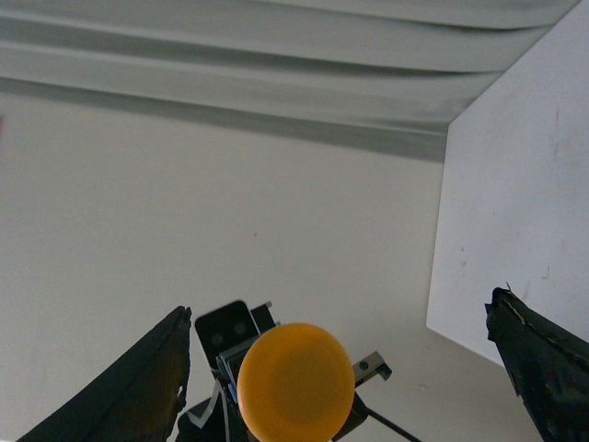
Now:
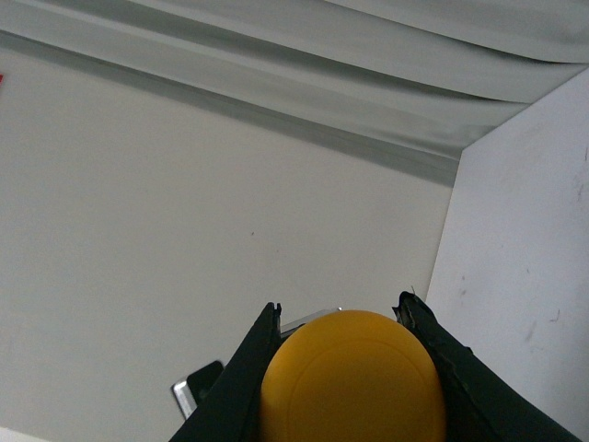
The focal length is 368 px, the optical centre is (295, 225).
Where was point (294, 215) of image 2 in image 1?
[294, 211]
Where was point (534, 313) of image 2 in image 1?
[527, 273]
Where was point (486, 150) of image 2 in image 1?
[470, 122]
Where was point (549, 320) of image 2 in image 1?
[541, 278]
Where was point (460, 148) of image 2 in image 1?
[446, 123]
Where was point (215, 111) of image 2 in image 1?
[206, 122]
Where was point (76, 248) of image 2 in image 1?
[94, 269]
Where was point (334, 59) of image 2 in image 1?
[307, 57]
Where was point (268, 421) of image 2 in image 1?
on the gripper
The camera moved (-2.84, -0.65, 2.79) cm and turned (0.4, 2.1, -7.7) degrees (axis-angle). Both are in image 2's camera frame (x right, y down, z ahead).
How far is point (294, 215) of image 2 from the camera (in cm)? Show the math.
Same point in image 1: (294, 211)
Lens distortion: small
Corrected for the turn = (294, 211) rotated by (-0.4, -2.1, 7.7) degrees = (282, 213)
Shift in x = 282 - 294 = -12 px
Pixels from centre = 282 - 295 = -13 px
Depth = (focal length · move right - pixels from centre · move ahead) / shift = (368 · (-2.84) - (-13) · 2.79) / (-12) = (-1045.12 - (-36.27)) / (-12) = -1008.85 / (-12) = 84.1 cm
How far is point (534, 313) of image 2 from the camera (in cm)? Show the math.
Same point in image 1: (527, 273)
Lens distortion: small
Corrected for the turn = (527, 273) rotated by (-0.4, -2.1, 7.7) degrees = (500, 304)
Shift in x = 500 - 534 = -34 px
Pixels from centre = 500 - 295 = 205 px
Depth = (focal length · move right - pixels from centre · move ahead) / shift = (368 · (-2.84) - 205 · 2.79) / (-34) = (-1045.12 - 571.95) / (-34) = -1617.07 / (-34) = 47.6 cm
